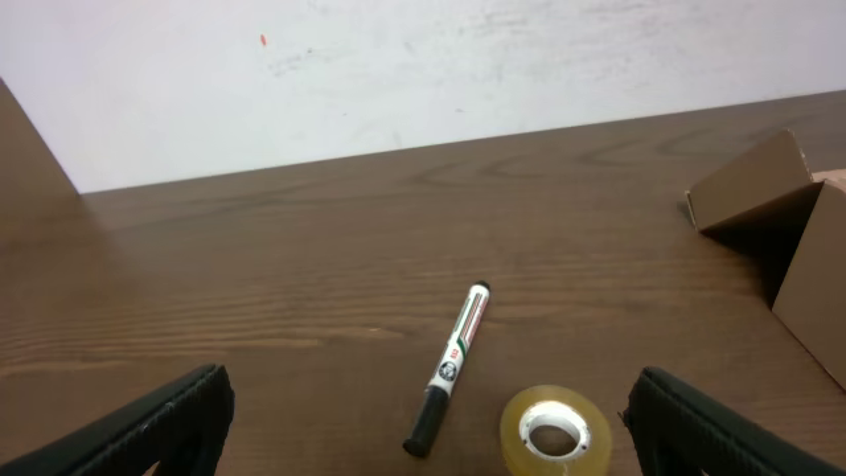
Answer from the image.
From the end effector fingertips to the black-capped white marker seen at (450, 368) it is 181 mm.
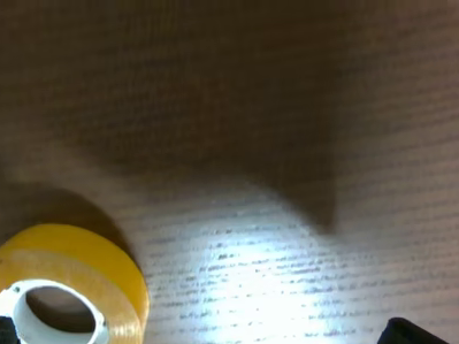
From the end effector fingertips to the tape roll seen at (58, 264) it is 41 mm.
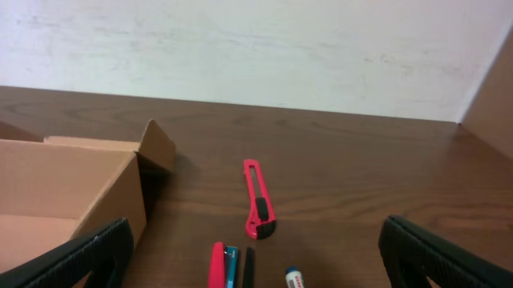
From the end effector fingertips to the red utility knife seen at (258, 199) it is 242 mm.
